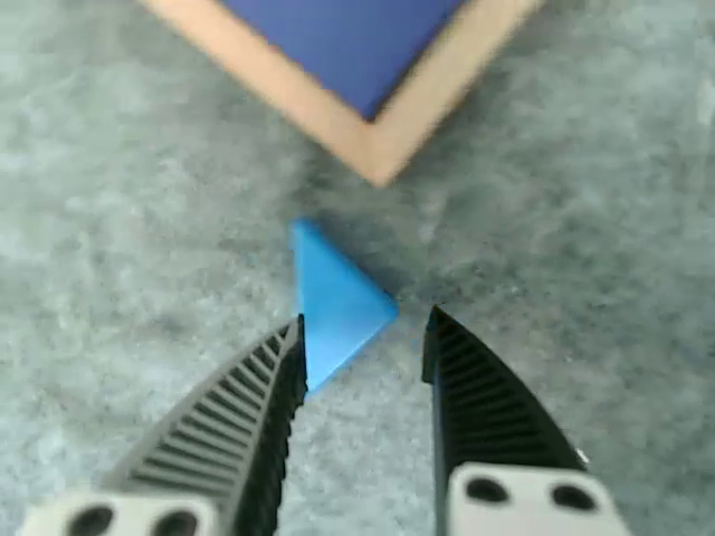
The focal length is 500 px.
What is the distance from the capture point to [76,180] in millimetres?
136

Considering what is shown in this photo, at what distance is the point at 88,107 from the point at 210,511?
10.8 centimetres

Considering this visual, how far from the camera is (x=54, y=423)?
0.518 feet

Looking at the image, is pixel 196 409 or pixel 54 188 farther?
pixel 54 188

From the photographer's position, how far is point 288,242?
0.134m

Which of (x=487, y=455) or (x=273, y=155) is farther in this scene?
(x=273, y=155)

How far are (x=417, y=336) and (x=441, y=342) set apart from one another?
0.077 feet

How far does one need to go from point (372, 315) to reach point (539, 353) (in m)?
0.046

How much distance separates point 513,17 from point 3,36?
12.5 centimetres

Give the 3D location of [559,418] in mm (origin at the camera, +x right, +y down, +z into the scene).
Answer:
(55, 40, 138)

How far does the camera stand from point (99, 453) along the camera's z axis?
6.25 inches

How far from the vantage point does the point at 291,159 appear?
0.419 ft

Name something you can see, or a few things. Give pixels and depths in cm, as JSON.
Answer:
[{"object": "small blue triangle", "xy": [335, 307], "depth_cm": 12.7}]

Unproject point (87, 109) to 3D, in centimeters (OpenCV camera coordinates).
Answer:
(-6.9, -4.1, 13.1)

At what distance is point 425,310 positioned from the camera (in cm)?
13.4

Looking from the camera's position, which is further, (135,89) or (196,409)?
(135,89)

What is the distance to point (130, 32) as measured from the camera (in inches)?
4.89

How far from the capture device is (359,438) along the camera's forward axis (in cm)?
14.7
